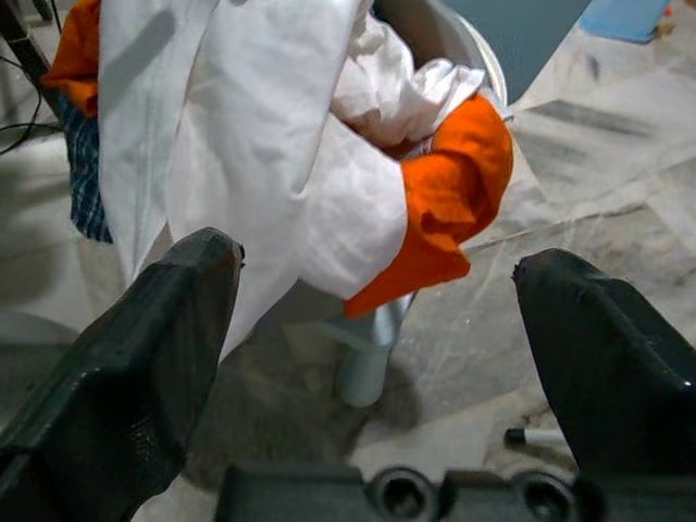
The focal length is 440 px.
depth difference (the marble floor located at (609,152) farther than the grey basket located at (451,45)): 0.747 m
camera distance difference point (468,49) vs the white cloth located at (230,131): 0.137 m
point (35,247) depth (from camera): 0.892 m
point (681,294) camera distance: 0.964 m
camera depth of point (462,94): 0.326 m
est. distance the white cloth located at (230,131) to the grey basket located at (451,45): 0.253 m
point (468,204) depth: 0.317 m
